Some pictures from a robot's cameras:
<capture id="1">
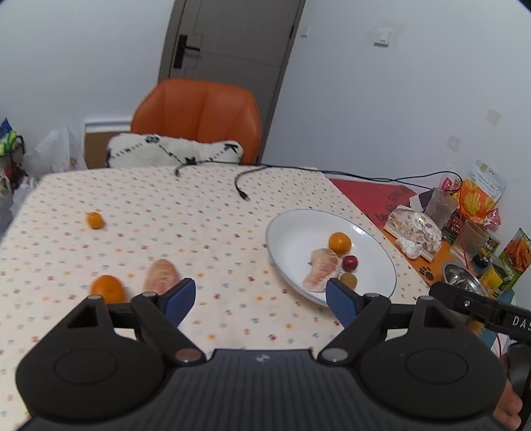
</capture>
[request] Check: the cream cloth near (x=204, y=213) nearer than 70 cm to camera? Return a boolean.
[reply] True
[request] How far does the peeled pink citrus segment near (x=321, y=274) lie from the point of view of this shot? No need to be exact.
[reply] About 32 cm.
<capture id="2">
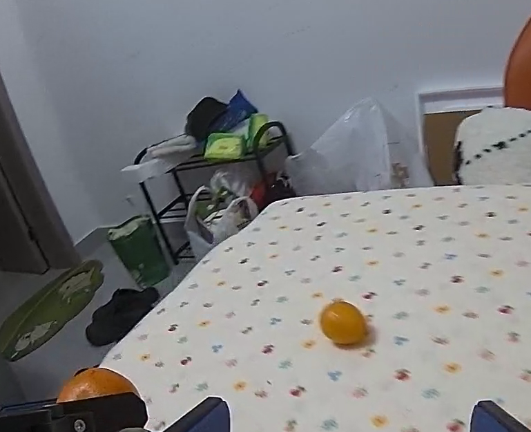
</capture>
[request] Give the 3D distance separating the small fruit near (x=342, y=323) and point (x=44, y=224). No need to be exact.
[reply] About 265 cm.
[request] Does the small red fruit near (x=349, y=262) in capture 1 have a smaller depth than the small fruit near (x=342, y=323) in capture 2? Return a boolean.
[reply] False
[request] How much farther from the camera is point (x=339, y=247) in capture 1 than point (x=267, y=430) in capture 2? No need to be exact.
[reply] 13 cm.
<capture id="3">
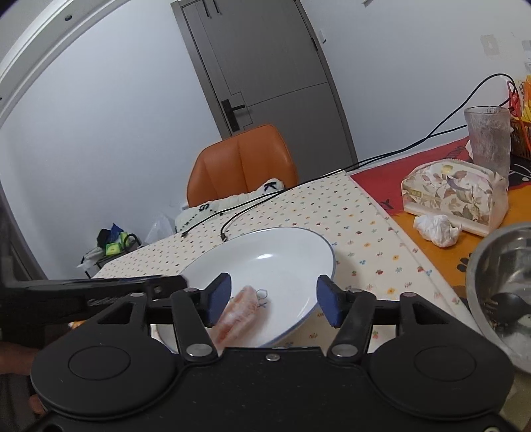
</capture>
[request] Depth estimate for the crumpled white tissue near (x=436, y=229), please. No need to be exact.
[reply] About 23 cm.
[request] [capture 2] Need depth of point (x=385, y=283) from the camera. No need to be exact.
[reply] About 33 cm.
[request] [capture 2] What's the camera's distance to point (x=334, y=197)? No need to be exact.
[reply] About 48 cm.
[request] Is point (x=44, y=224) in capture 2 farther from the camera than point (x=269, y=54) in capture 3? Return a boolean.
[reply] True
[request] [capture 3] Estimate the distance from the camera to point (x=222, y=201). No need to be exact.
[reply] About 90 cm.
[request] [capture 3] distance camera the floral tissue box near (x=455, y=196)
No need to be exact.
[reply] About 23 cm.
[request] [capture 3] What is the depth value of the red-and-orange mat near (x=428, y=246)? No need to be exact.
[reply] About 24 cm.
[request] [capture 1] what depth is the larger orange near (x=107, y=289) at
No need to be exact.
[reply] About 21 cm.
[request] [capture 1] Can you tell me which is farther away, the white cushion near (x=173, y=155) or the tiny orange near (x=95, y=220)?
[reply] The white cushion.
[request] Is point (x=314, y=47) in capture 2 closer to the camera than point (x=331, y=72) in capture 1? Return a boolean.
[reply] False
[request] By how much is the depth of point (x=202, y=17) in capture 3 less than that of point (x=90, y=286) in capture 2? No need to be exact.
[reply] 108 cm.
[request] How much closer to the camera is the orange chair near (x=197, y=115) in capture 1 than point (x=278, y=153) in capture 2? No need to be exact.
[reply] 102 cm.
